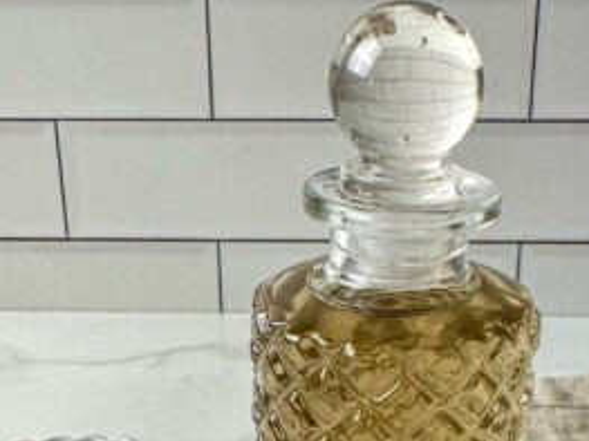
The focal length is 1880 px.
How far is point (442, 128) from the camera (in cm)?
50.2
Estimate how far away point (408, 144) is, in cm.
50.4
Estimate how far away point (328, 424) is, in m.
0.535
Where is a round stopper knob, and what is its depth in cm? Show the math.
Location: (406, 86)
Opposite edges: (397, 175), (410, 3)
Apparent size = √((410 − 397)² + (175 − 3)²) = 172 px
Real size ≈ 4.6 cm
Distance = focal length × real size ÷ apparent size = 1880 × 4.6 ÷ 172 = 50.3 cm
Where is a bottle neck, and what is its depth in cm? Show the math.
Location: (397, 260)
Opposite edges: (325, 263), (466, 260)
Apparent size = √((466 − 325)² + (263 − 260)²) = 141 px
Real size ≈ 3.9 cm
Distance = focal length × real size ÷ apparent size = 1880 × 3.9 ÷ 141 = 52.0 cm
